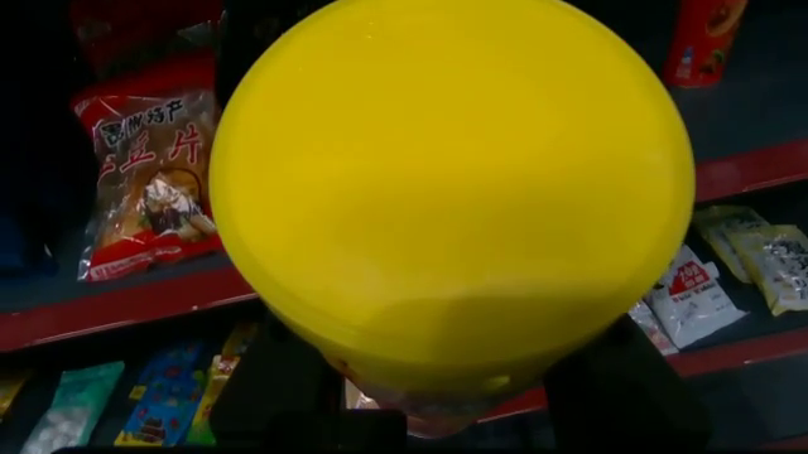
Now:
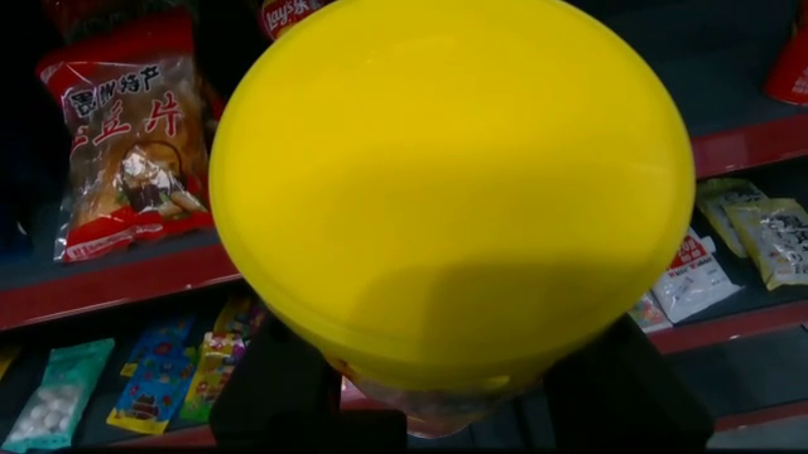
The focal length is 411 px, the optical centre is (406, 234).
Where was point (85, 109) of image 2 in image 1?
[113, 139]
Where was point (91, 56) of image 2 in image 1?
[122, 91]
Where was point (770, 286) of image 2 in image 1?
[776, 312]
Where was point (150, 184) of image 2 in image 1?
[171, 208]
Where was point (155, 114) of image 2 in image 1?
[178, 143]
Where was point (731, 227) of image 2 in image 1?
[734, 253]
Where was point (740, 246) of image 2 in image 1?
[744, 272]
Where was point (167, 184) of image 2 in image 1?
[186, 208]
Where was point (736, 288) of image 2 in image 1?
[741, 313]
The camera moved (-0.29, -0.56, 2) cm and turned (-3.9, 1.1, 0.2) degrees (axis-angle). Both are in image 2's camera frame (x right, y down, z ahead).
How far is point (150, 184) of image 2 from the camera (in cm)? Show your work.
Same point in image 1: (171, 208)
Lens distortion: small
With the camera's turn undone = (171, 208) rotated by (3.9, -1.1, -0.2) degrees = (159, 180)
Disparity in x = 159 - 150 = 9 px, too small to triangulate
Depth by eye ~ 41.3 cm
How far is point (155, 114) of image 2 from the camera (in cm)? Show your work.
Same point in image 1: (178, 143)
Lens distortion: small
With the camera's turn undone = (178, 143) rotated by (3.9, -1.1, -0.2) degrees = (163, 113)
Disparity in x = 163 - 155 = 8 px, too small to triangulate
Depth by eye ~ 43.1 cm
